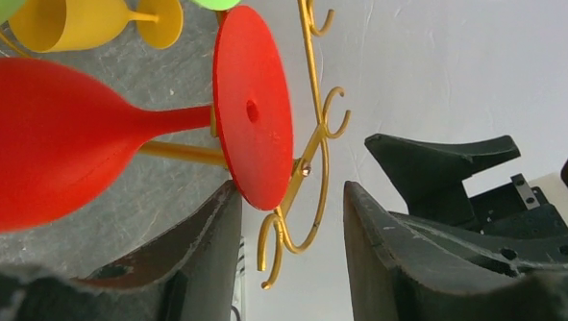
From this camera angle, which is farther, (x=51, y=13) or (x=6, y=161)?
(x=51, y=13)

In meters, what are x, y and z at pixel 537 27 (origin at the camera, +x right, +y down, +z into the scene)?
(0.359, -0.188, 0.558)

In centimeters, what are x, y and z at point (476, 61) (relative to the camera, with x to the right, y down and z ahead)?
(29.0, -14.8, 60.5)

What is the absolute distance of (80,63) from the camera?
0.474 m

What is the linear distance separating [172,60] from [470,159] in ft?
1.464

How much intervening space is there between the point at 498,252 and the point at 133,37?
48.5 centimetres

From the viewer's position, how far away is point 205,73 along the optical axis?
684 millimetres

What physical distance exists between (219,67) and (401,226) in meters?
0.070

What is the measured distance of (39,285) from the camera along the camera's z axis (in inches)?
1.44

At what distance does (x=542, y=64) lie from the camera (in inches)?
22.40

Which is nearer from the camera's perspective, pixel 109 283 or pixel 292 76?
pixel 109 283

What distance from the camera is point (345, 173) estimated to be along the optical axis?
2.453 feet

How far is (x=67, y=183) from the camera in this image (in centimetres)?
16.8

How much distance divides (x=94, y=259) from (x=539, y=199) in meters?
0.501

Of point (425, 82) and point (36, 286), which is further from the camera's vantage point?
point (425, 82)

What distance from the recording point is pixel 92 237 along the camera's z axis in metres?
0.533

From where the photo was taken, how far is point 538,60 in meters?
0.569

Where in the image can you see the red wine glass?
(2,144)
